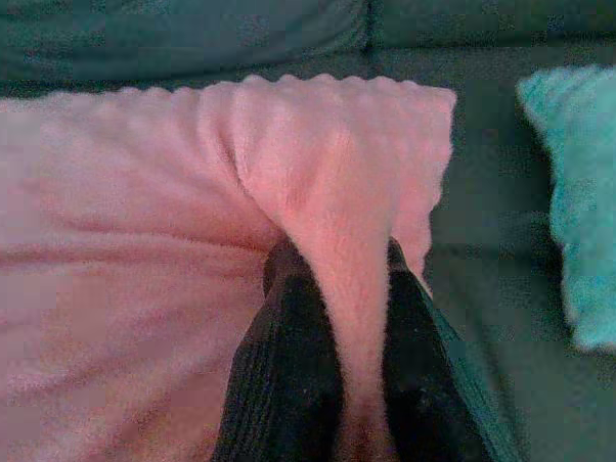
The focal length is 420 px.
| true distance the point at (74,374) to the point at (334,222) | 6.0 cm |
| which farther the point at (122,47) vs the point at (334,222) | The point at (122,47) |
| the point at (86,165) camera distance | 11.7 cm |
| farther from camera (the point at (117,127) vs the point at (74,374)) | The point at (117,127) |
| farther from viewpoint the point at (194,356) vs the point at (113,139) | The point at (113,139) |
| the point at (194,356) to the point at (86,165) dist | 6.9 cm |
